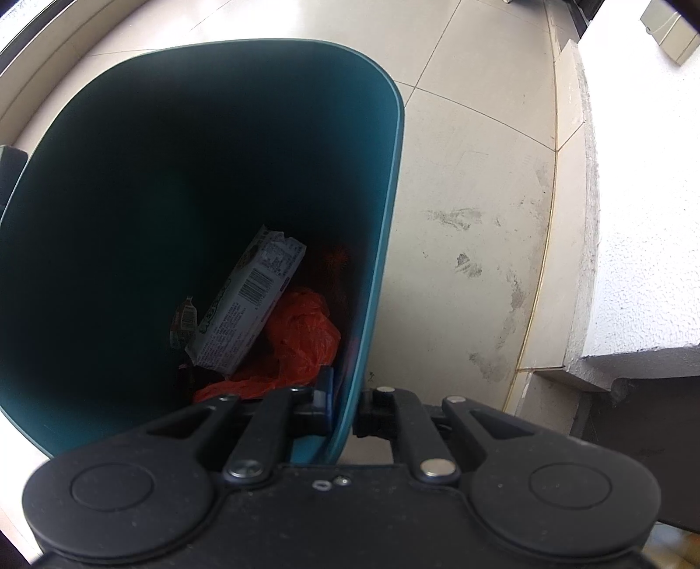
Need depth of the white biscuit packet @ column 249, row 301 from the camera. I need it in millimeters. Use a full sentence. The distance from the camera to the white biscuit packet @ column 249, row 301 is 309 mm.
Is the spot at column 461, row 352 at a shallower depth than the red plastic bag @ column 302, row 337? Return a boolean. False
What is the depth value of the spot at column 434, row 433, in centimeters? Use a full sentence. The spot at column 434, row 433 has a depth from the camera of 7.1 cm.
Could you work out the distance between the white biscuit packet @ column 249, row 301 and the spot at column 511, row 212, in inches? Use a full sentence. The actual distance between the white biscuit packet @ column 249, row 301 and the spot at column 511, row 212 is close to 14.6 in.
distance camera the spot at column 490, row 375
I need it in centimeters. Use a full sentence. Seen from the camera, the spot at column 490, row 375 lies at a depth of 36.8 cm.
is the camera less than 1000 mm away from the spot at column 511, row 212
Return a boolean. True
